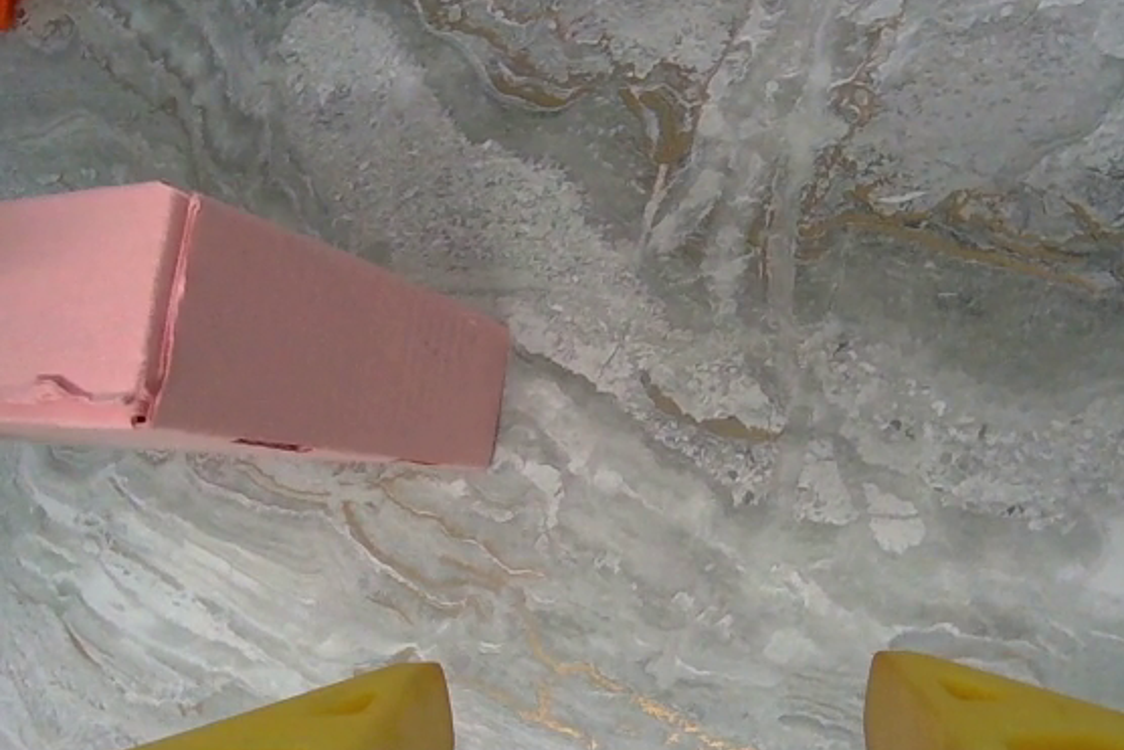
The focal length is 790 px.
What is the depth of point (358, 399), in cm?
17.1
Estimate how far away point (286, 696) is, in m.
0.241
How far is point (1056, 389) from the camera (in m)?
0.170
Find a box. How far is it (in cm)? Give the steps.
Pixel: (304, 346)
Edge pixels: (242, 448), (258, 218)
Size in the image = √((258 − 242)² + (448 − 218)²) = 231 px
Real size ≈ 4.3 cm
Depth = focal length × real size ÷ size in the image = 790 × 4.3 ÷ 231 = 14.7 cm
